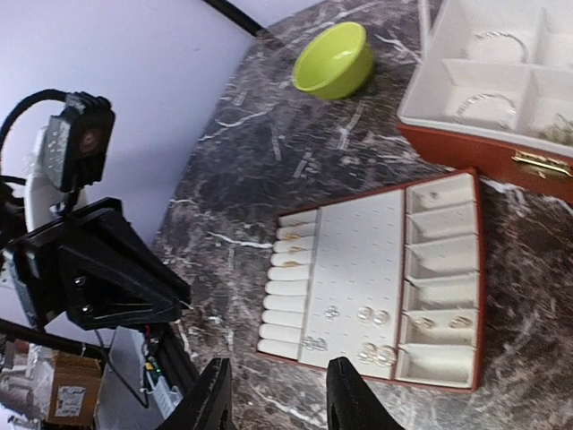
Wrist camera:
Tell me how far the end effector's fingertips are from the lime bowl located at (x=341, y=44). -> 39.9 centimetres
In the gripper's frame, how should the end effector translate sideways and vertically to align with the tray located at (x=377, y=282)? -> 7.5 centimetres right, 5.5 centimetres down
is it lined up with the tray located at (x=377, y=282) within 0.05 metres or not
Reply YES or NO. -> NO
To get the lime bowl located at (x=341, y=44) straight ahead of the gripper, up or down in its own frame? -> up
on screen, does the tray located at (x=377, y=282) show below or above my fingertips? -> above
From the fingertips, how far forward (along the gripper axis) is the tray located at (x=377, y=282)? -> 11.7 centimetres
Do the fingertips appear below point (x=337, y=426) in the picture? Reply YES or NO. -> NO
